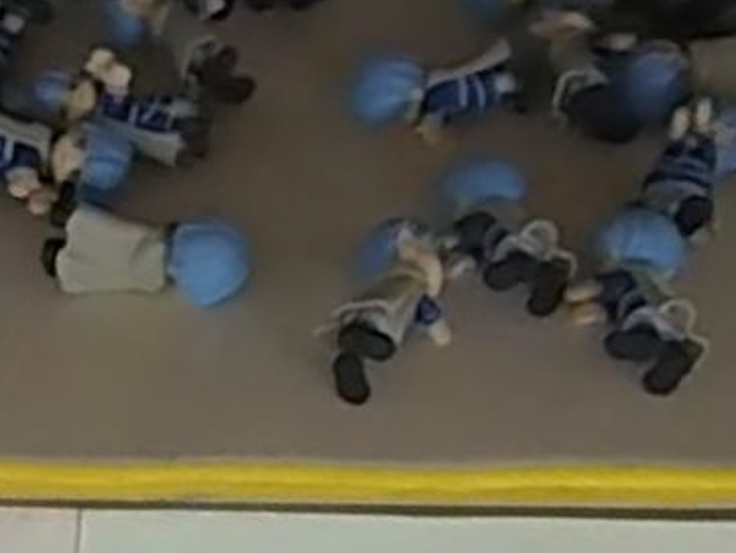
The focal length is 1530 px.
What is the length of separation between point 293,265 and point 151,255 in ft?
0.16

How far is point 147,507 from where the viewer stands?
429 mm

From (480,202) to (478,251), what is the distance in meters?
0.02

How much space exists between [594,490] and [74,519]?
14.7cm

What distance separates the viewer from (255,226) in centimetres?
49.9

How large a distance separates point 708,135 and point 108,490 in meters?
0.23

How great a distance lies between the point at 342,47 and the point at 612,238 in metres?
0.14

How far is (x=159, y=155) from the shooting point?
50.5 centimetres

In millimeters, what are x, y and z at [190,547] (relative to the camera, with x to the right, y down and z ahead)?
(-50, 76, 422)

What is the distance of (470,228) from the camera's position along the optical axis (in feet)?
1.60

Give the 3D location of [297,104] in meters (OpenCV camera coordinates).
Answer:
(-0.025, -0.060, 0.539)

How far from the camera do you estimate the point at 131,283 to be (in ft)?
1.53

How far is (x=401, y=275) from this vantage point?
45.3cm

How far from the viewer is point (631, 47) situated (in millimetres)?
541

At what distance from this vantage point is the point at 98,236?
1.512 feet

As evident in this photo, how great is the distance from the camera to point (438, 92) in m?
0.54

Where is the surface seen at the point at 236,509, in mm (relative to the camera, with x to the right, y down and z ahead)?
(-37, 66, 430)
